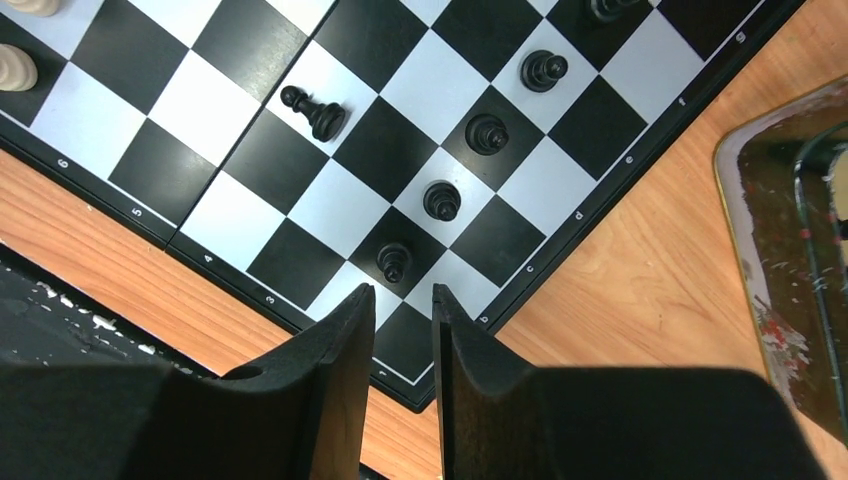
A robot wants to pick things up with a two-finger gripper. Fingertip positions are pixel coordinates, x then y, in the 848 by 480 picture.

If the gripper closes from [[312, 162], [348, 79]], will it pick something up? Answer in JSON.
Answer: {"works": true}

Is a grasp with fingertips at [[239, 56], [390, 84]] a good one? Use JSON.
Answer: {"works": false, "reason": "misses"}

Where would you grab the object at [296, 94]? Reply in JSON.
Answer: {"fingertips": [[238, 108], [387, 119]]}

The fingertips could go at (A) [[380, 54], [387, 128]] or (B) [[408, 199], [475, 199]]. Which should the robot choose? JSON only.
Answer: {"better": "B", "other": "misses"}

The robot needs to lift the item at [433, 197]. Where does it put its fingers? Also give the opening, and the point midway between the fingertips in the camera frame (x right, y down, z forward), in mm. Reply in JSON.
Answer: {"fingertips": [[441, 237], [442, 156]], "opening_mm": 34, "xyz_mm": [9, -16, 180]}

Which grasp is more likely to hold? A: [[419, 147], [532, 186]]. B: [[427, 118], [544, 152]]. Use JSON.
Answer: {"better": "B", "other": "misses"}

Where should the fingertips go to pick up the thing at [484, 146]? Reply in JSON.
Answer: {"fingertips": [[447, 132], [526, 137]]}

